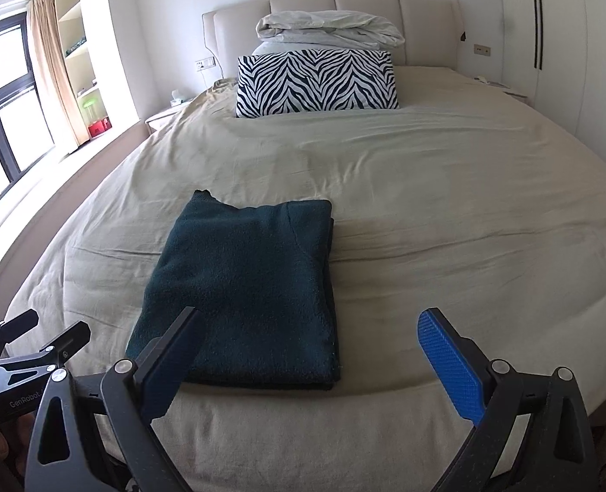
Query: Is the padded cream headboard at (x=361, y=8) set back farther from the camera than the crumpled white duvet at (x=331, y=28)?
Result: yes
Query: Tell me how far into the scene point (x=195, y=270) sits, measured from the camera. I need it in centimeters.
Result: 31.5 centimetres
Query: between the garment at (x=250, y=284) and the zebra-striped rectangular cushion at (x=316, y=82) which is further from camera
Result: the zebra-striped rectangular cushion
